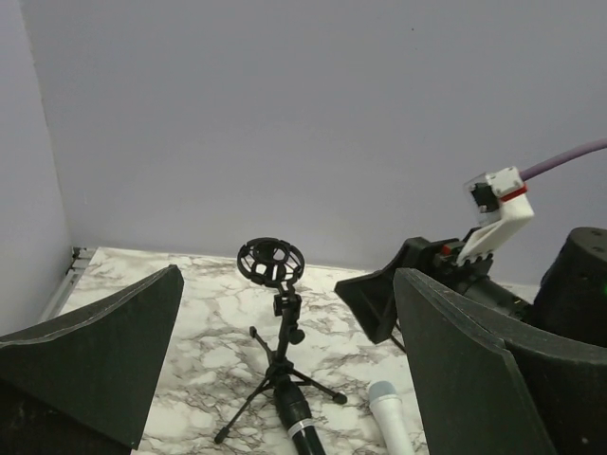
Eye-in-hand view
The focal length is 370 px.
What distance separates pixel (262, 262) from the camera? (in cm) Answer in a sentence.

Pixel (262, 262) sits 51.1 centimetres from the camera.

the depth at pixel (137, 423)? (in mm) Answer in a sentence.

Pixel (137, 423) is at a depth of 110 millimetres.

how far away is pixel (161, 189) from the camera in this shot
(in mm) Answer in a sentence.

The camera sees pixel (161, 189) at a depth of 703 millimetres.

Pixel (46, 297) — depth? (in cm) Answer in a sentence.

Pixel (46, 297) appears at a camera distance of 64.4 centimetres.

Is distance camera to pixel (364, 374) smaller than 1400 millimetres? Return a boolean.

true

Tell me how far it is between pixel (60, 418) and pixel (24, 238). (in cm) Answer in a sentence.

Going straight from pixel (60, 418) to pixel (24, 238) covers 62.7 centimetres.

